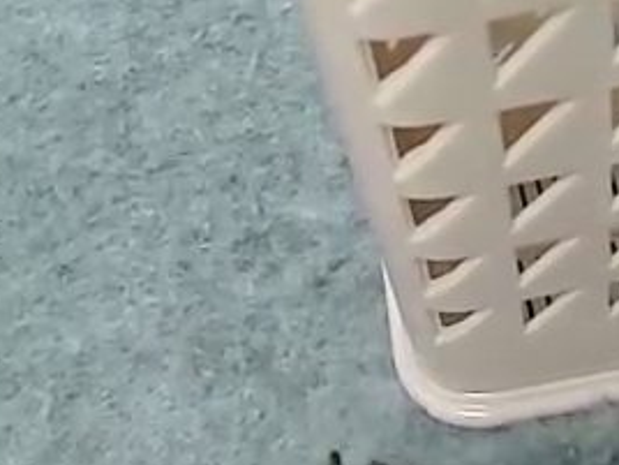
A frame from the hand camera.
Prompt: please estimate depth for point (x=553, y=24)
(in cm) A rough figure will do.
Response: 13 cm

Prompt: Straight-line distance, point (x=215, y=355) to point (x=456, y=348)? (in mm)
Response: 60 mm

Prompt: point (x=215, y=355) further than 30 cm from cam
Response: no

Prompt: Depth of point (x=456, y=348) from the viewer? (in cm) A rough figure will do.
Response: 18 cm

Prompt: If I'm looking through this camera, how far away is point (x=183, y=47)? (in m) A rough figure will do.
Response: 0.28 m

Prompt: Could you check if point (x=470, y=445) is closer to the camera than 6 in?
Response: no

